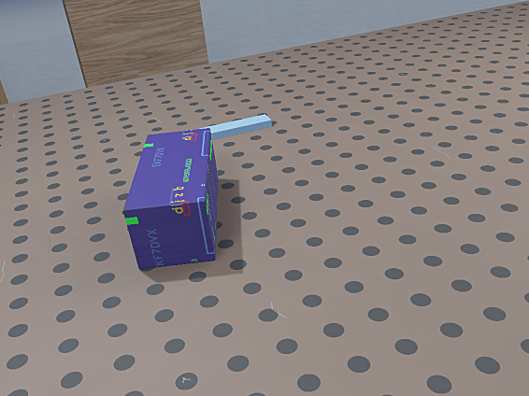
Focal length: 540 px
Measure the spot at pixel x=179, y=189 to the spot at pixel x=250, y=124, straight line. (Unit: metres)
0.20
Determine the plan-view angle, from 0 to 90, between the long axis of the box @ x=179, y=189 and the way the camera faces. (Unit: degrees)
0
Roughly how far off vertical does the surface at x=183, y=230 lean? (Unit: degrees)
0
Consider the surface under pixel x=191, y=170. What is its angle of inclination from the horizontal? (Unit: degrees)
0
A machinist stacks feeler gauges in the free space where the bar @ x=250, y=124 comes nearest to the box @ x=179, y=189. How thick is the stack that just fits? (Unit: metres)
0.08
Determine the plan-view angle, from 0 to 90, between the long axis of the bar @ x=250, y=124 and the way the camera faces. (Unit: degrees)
74
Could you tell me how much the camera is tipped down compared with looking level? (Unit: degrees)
29
